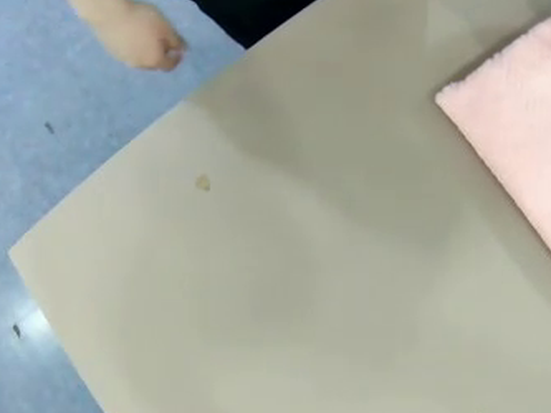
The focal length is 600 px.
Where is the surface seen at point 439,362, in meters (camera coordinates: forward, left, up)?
(0.609, -0.176, -0.165)

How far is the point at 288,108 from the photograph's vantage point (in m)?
0.693

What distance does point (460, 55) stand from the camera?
670 mm

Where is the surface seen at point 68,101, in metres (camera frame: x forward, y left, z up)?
(1.757, 0.632, 0.333)

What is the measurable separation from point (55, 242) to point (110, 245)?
7.8 cm

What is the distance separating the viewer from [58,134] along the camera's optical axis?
68.54 inches

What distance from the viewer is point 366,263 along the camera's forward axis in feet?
2.110

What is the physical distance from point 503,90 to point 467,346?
0.277m

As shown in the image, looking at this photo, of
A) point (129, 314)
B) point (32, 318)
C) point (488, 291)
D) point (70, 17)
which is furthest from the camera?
point (70, 17)

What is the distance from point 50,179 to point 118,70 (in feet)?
1.260

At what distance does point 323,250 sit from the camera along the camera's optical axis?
2.145ft

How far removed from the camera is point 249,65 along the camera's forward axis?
0.713 meters

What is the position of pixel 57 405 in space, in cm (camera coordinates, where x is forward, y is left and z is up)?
(159.8, 64.2, -56.6)

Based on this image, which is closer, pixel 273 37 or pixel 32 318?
pixel 273 37

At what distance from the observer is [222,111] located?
2.318 ft

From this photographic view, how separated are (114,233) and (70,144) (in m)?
1.133

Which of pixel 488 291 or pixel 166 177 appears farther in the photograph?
pixel 166 177

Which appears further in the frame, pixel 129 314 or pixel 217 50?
pixel 217 50

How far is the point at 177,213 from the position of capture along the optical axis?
27.21 inches

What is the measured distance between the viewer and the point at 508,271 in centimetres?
61.5

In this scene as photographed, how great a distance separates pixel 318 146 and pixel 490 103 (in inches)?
7.78

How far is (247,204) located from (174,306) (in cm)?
14.3

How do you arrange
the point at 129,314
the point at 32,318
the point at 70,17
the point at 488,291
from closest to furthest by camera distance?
the point at 488,291
the point at 129,314
the point at 32,318
the point at 70,17
